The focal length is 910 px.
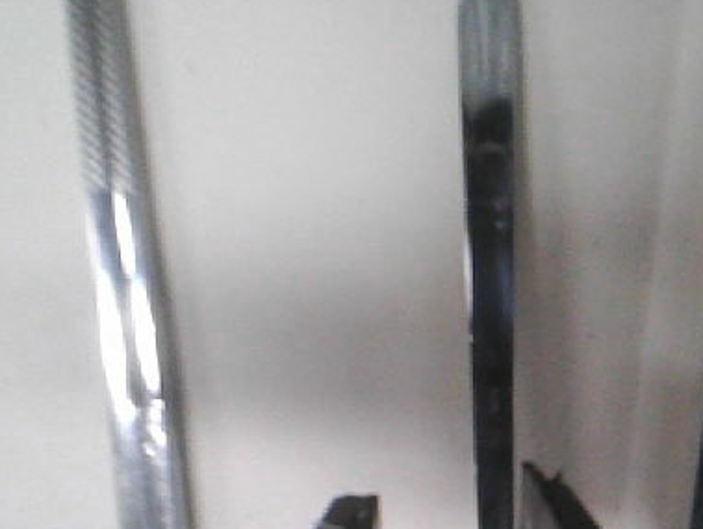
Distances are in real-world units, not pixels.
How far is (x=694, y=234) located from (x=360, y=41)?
60mm

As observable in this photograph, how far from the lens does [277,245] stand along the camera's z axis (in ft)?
0.51

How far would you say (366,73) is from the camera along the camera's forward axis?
14.6 centimetres

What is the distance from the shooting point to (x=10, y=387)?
0.537ft

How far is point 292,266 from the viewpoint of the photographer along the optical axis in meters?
0.15

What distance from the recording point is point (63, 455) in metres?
0.17

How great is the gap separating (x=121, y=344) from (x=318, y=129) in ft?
0.16

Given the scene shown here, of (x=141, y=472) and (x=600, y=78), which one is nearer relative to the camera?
(x=600, y=78)

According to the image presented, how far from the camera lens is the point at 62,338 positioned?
0.16 meters

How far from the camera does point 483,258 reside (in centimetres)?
15.0

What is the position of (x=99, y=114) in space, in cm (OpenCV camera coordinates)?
(-4.0, -2.4, 15.2)

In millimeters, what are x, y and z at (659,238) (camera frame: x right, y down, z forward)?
(50, -4, 146)

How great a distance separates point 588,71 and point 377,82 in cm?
3.3

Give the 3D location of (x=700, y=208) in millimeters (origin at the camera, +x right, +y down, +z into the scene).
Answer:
(54, -9, 138)

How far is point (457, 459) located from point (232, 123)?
0.07 metres

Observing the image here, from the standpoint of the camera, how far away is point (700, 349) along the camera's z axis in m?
0.15

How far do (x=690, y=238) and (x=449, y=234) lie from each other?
3.9cm

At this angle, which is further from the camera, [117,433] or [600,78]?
[117,433]

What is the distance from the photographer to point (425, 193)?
0.15 meters

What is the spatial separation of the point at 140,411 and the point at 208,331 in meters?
0.02
